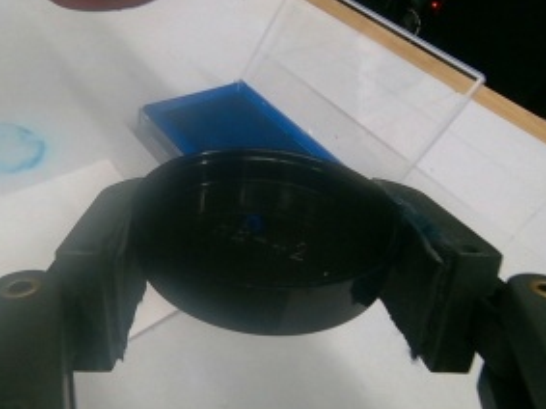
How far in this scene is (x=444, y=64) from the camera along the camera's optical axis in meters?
0.237

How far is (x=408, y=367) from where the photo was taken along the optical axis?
0.202 metres

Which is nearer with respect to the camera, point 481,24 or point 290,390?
point 290,390

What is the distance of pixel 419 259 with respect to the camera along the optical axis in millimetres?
74

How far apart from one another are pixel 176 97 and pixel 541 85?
1.613 metres

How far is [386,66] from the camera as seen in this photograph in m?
0.261

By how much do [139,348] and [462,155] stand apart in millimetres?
286

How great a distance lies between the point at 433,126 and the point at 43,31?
0.981 feet

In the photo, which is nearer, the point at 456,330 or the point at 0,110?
the point at 456,330

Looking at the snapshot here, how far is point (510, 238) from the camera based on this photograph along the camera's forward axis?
0.290m

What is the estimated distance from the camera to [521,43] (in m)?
1.520

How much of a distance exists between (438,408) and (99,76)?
28.9 cm

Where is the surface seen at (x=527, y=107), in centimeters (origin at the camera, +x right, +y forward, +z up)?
(88.7, 157.7, 34.4)

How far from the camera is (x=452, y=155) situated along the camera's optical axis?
1.126 ft

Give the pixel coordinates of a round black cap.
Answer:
[265,240]

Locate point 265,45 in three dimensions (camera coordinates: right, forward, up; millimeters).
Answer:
(-6, 299, 114)

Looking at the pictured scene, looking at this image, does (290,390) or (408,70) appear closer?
(290,390)

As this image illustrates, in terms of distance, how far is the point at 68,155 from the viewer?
234 millimetres
